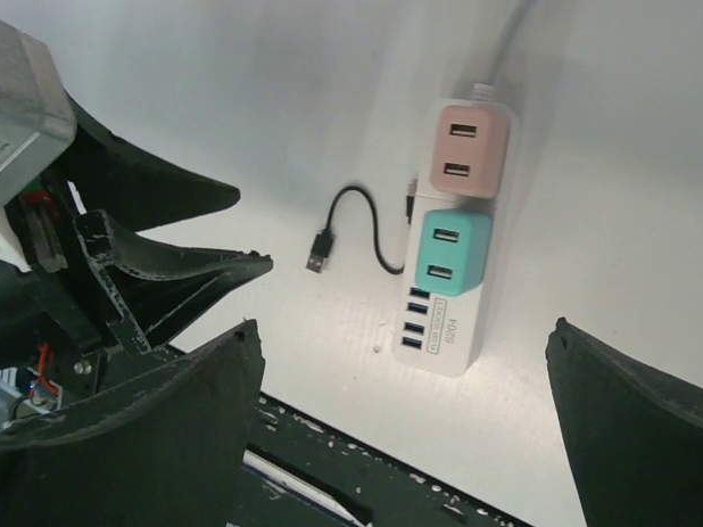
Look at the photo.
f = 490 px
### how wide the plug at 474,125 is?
To grasp the plug at 474,125, the gripper must open about 1.4 inches.

